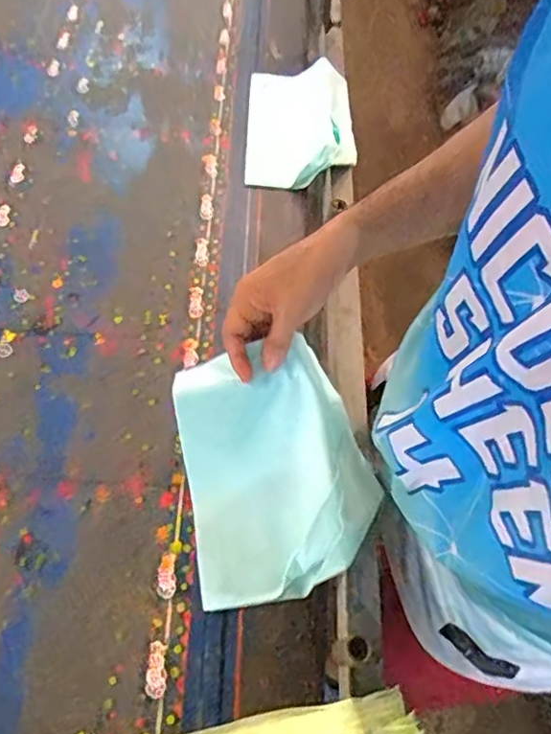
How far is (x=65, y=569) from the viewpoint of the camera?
1.783 ft

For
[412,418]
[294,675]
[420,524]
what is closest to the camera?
[412,418]

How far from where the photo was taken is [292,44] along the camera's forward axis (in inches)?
39.26

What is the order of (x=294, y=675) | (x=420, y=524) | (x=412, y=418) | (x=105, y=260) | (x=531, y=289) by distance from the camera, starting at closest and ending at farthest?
(x=531, y=289) < (x=412, y=418) < (x=420, y=524) < (x=294, y=675) < (x=105, y=260)

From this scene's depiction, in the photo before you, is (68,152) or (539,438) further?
(68,152)

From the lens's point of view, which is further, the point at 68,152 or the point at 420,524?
the point at 68,152

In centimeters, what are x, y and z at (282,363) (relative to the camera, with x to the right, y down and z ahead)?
(0.6, -0.3, 56.8)

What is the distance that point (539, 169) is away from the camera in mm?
277

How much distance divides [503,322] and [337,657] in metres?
0.329

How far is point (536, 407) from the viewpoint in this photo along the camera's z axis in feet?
1.008

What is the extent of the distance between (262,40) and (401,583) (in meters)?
0.860

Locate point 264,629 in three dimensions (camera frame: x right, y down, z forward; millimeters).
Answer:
(-10, 232, 538)

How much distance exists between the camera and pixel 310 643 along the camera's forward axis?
535 mm

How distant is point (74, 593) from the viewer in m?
0.534

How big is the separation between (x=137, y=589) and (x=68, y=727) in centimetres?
11.3

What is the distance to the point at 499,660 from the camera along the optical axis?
0.561 meters

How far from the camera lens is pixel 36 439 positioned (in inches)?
23.74

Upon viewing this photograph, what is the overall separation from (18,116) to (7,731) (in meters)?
0.766

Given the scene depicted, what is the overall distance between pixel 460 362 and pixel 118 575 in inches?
14.24

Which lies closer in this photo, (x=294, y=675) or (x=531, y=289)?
(x=531, y=289)

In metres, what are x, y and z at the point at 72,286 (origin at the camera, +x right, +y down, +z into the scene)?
(-0.239, -0.094, 0.699)

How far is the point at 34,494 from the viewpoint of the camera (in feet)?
1.888

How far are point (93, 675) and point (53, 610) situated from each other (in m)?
0.065
